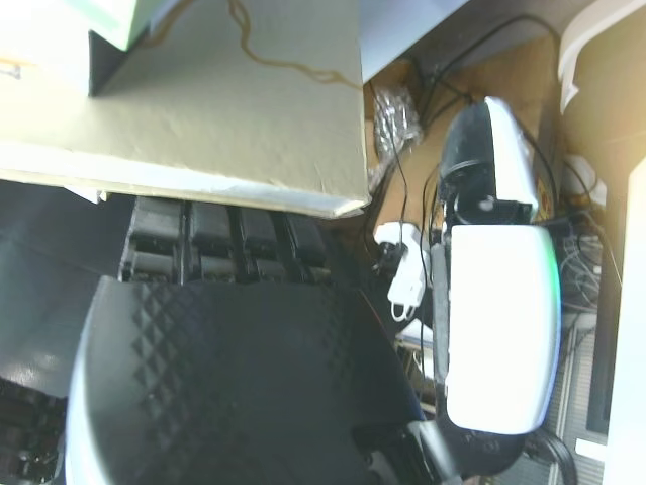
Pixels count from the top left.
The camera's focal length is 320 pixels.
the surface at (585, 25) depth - 50.1 cm
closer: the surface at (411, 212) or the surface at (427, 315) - the surface at (411, 212)
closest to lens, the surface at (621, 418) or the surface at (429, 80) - the surface at (621, 418)
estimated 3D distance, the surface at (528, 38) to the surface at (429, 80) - 22.4 cm
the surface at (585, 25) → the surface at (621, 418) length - 61.4 cm
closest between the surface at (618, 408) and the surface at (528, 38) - the surface at (618, 408)
